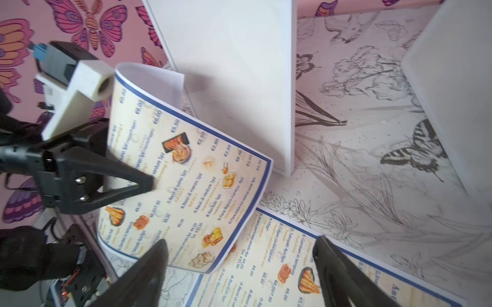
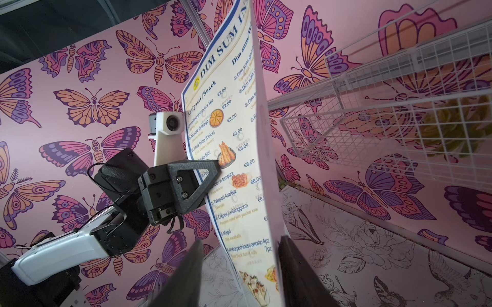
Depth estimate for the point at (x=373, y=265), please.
Approximately 41.5 cm.
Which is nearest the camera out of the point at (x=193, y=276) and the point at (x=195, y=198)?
The point at (x=193, y=276).
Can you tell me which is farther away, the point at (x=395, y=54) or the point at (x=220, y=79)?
The point at (x=395, y=54).
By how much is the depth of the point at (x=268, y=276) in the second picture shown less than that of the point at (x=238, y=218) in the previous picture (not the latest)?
7.2 cm.
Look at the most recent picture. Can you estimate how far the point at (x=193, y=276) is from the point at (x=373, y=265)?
Approximately 52.2 cm.
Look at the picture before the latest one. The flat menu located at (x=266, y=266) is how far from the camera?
Approximately 25.7 cm.
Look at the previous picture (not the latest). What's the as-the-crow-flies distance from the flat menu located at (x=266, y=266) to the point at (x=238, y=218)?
Approximately 8.7 cm.
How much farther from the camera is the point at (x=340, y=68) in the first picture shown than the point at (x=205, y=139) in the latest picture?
13.3 cm.
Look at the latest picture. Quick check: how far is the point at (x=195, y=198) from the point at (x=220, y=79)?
Approximately 13.6 cm.
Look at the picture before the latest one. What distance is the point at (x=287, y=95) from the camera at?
Approximately 19.5 cm.
